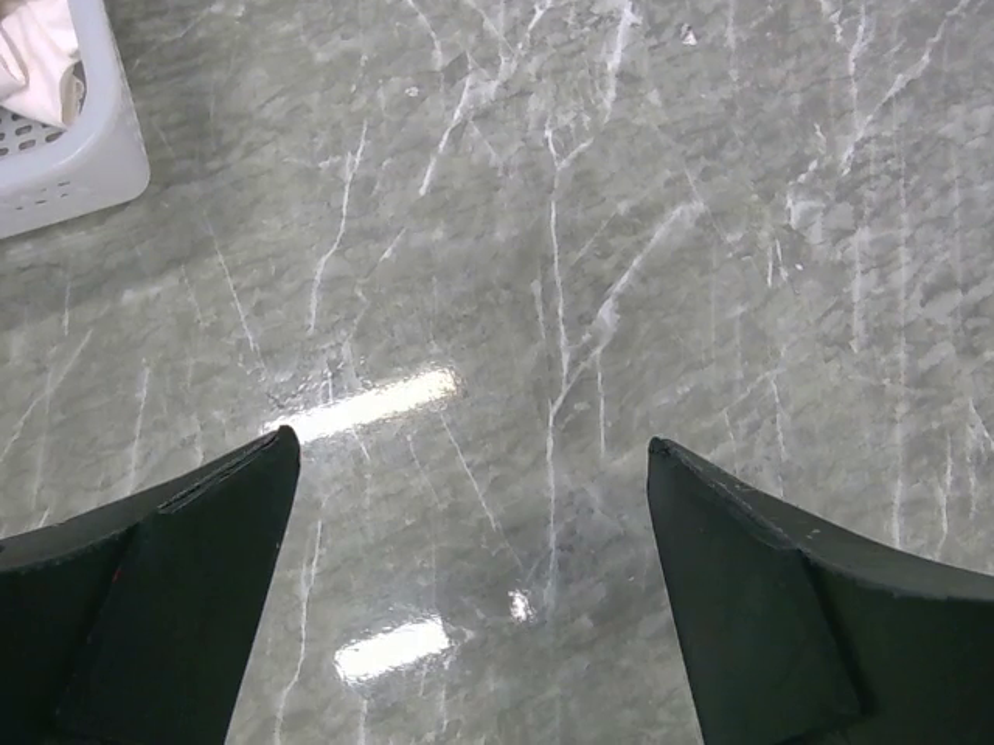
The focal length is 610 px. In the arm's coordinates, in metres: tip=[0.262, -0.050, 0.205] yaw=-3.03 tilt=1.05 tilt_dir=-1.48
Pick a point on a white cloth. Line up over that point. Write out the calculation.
White cloth: pixel (39, 47)
Where the gripper would land: (472, 465)
Error right in the image ≈ -0.244 m
Error up in the image ≈ 0.226 m
Image right, in the arm's axes = (cos(yaw), sin(yaw)) = (cos(-3.03), sin(-3.03)) = (-0.994, -0.111)
Image up, in the arm's axes = (-sin(yaw), cos(yaw)) = (0.111, -0.994)
Move = error right × image right + error up × image up = -0.244 × (-0.994, -0.111) + 0.226 × (0.111, -0.994) = (0.268, -0.198) m
Target = tip + move = (0.262, -0.050) + (0.268, -0.198) = (0.530, -0.248) m
Distance to move = √(0.268² + (-0.198)²) = 0.333 m
Already lined up (within 0.02 m)? 0.333 ≥ 0.02, so no
